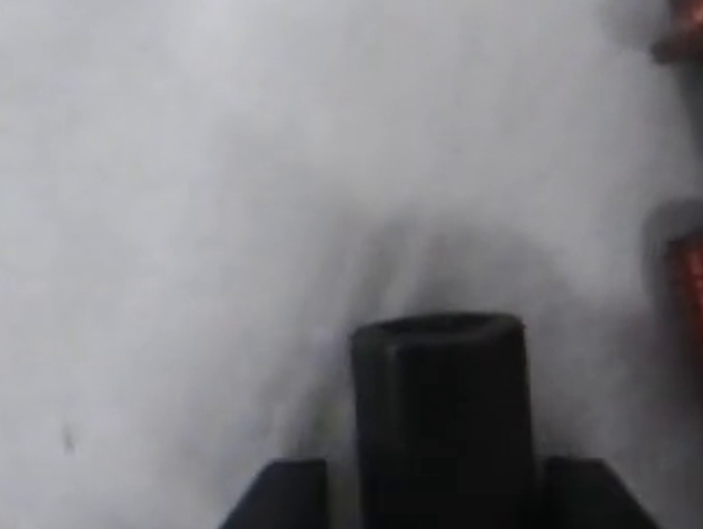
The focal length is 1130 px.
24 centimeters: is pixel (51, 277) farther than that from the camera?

No.

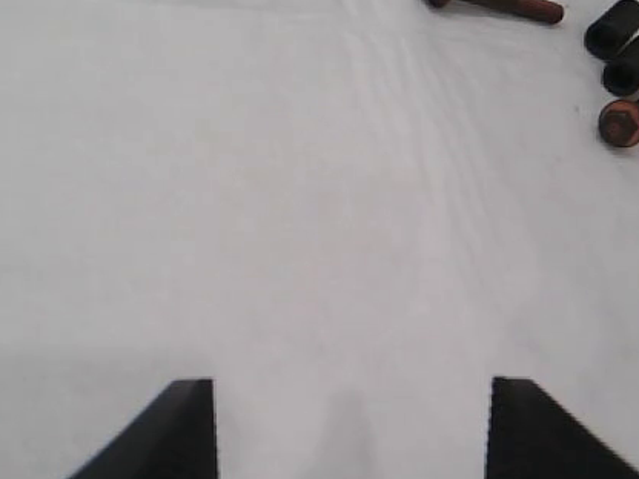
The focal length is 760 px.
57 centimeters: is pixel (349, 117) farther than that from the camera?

No.

